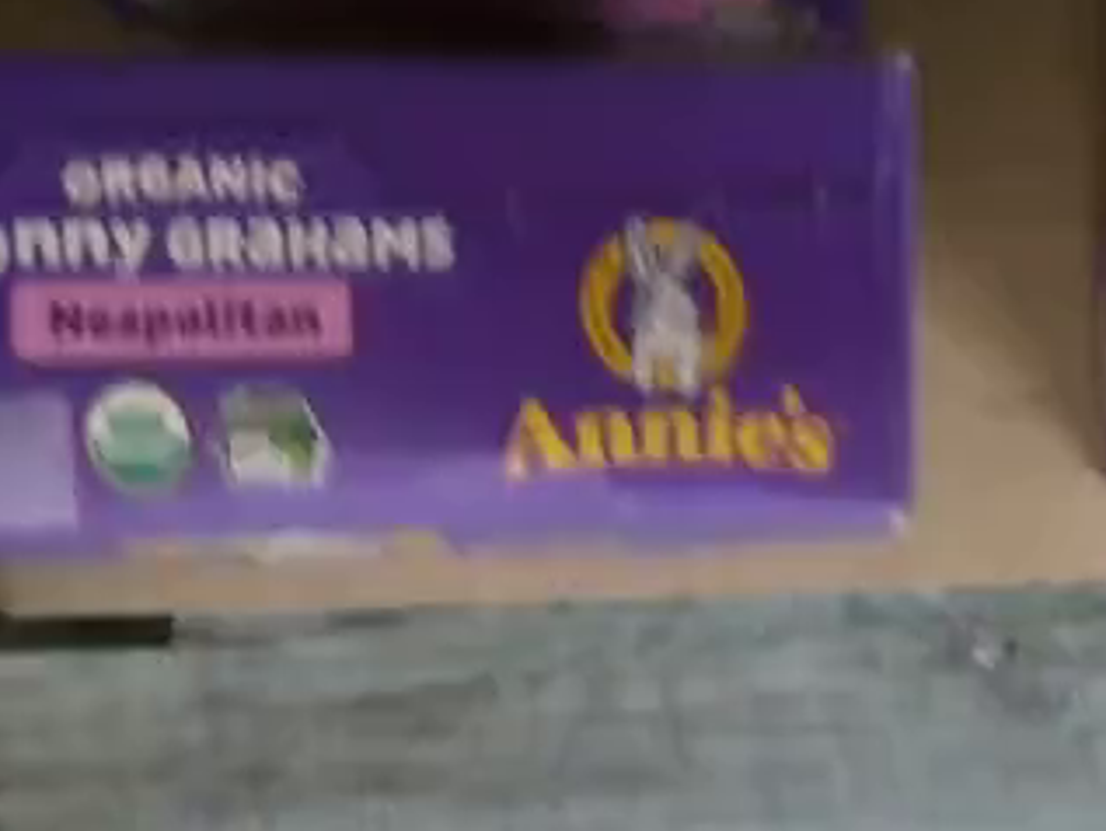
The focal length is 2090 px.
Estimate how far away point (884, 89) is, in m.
0.201
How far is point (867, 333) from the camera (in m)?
0.200
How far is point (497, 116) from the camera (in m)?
0.200
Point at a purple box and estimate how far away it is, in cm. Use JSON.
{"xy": [40, 305], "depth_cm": 19.9}
